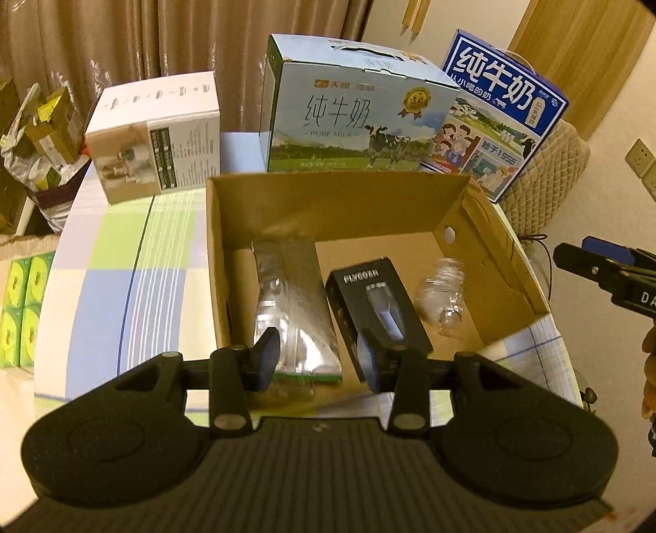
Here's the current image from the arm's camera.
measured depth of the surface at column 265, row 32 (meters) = 0.985
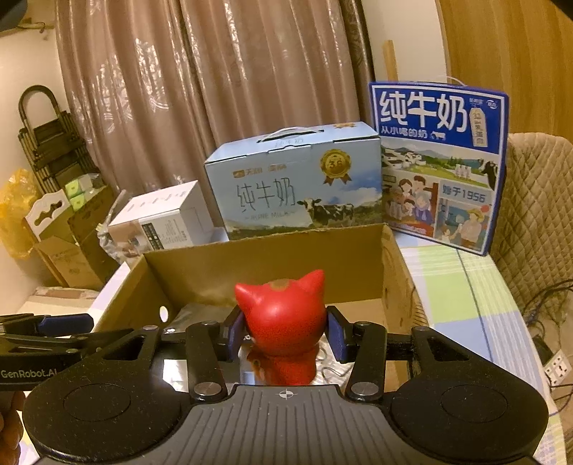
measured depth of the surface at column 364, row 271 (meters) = 0.337
